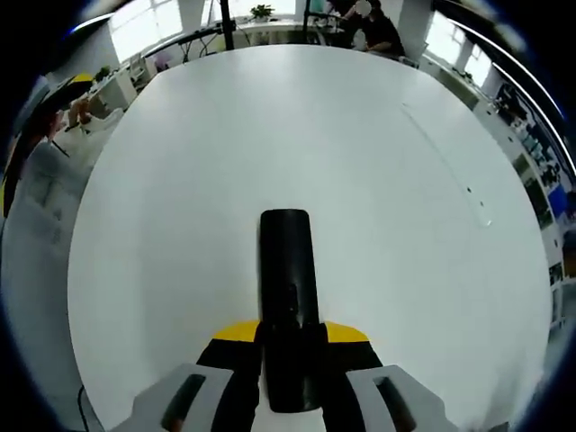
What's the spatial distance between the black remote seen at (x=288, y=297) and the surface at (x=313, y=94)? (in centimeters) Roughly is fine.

30 centimeters.

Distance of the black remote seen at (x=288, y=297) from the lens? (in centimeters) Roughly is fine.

12 centimeters.

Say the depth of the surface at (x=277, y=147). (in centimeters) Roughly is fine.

20 centimeters.

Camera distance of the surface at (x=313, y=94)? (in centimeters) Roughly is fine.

26 centimeters.

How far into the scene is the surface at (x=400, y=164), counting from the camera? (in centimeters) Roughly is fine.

20 centimeters.

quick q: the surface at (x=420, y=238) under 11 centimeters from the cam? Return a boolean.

False

